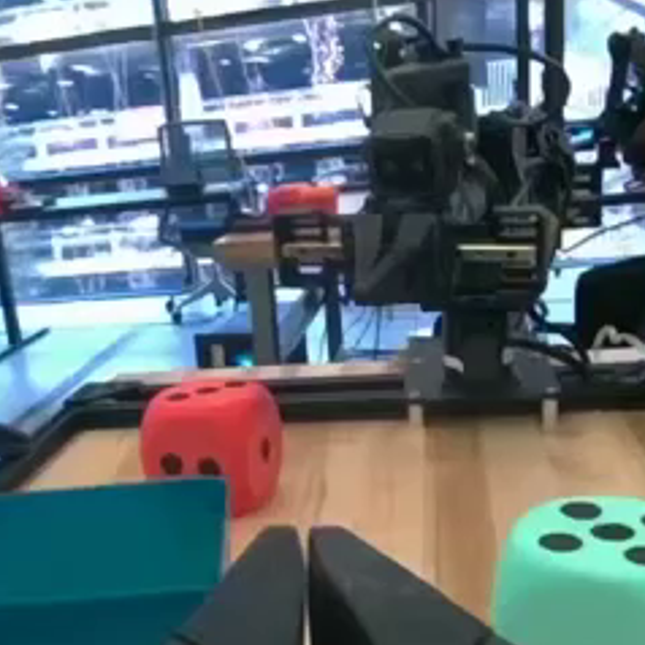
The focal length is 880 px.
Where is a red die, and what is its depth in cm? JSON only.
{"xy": [210, 424], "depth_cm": 58.6}
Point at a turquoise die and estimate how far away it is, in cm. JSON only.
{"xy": [613, 559], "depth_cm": 33.9}
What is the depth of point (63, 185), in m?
4.669
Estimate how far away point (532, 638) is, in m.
0.349
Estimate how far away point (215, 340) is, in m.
2.638
